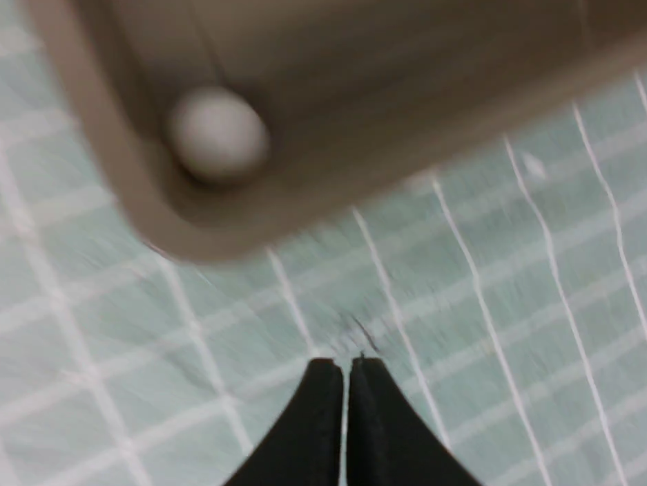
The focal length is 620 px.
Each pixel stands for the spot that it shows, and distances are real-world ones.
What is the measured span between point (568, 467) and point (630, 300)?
0.328ft

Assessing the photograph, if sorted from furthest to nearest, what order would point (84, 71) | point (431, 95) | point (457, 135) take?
point (431, 95)
point (457, 135)
point (84, 71)

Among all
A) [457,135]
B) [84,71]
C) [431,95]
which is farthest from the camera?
[431,95]

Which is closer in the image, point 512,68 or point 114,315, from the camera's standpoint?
point 114,315

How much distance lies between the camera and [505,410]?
0.330m

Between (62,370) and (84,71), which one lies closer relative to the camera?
(84,71)

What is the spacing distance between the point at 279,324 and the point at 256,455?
0.215 meters

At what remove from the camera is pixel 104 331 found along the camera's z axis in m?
0.275

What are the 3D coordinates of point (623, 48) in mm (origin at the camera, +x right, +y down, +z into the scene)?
(108, -70, 225)

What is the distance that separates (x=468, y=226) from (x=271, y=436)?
25.3 cm

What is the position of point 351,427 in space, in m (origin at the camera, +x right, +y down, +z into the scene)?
(0.005, 0.031, 0.105)

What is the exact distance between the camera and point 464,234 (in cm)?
32.3

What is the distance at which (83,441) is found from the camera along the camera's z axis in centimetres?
27.3

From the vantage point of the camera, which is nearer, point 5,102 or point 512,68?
point 5,102

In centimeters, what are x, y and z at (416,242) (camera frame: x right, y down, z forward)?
(4.7, 0.0, 31.5)

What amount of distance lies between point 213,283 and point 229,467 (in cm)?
8.7

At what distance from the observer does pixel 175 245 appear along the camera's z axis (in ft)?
0.599

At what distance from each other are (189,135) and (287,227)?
70 mm

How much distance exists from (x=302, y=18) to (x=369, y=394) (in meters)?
0.236

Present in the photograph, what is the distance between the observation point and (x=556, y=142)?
13.27 inches

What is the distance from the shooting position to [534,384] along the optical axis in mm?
336

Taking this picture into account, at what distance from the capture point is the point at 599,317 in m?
0.347

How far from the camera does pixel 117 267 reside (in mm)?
277
